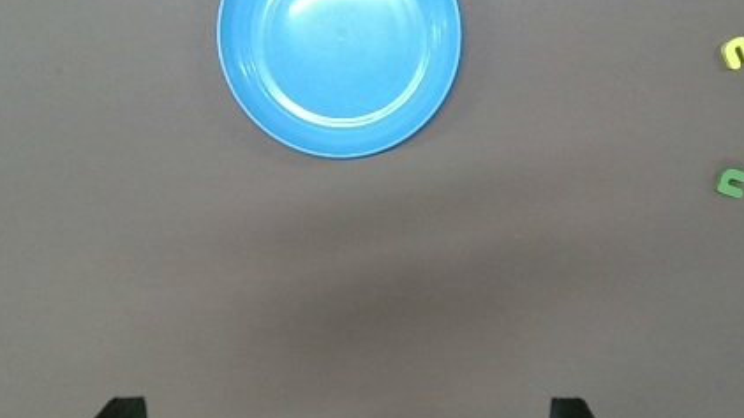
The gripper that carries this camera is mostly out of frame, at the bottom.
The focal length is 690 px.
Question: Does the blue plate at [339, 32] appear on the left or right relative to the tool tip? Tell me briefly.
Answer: Left, no doubt.

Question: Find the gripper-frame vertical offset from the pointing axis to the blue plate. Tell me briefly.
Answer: The blue plate is 12.7 centimeters up.

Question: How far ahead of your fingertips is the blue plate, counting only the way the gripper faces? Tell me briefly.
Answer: About 41.6 centimeters.

